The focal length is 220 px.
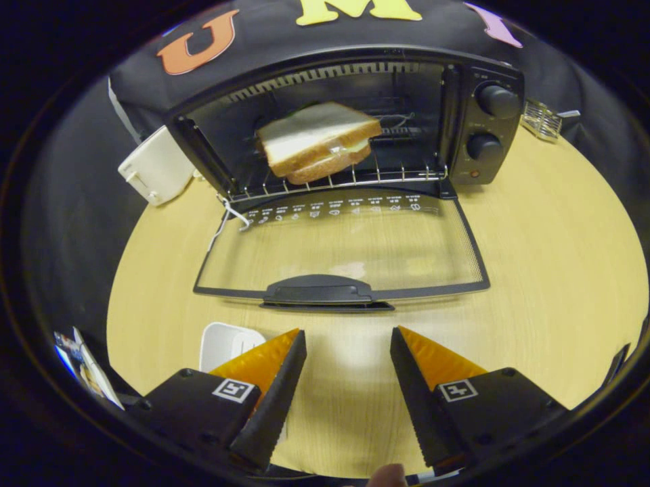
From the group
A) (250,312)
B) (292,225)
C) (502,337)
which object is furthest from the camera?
(292,225)

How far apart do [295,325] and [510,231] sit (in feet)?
0.817

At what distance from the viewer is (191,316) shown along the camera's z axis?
0.666ft

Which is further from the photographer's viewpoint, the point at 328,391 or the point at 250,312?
the point at 250,312

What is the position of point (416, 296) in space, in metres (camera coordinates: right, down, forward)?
(0.063, 0.043, 0.138)

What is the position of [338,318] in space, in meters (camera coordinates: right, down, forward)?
(0.010, 0.071, 0.170)

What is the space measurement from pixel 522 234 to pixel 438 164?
0.135 metres

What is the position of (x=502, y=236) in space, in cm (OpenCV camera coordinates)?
(18.8, -1.0, 17.5)

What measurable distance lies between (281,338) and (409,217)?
179mm

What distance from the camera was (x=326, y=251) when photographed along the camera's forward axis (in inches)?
8.40

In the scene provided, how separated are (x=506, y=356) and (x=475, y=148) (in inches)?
8.47

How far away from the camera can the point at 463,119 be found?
12.8cm

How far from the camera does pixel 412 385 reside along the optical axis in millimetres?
80

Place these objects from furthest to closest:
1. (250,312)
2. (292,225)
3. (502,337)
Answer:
(292,225) > (250,312) > (502,337)

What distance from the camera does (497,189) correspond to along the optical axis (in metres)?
0.212

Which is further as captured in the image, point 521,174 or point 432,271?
point 521,174

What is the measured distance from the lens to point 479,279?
0.129m

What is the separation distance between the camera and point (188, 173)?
1.229 feet

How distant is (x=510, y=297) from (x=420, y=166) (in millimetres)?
180

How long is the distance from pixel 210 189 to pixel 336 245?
11.24 inches

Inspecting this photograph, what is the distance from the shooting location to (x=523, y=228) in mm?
171

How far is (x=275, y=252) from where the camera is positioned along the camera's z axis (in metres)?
0.227

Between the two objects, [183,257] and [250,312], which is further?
[183,257]
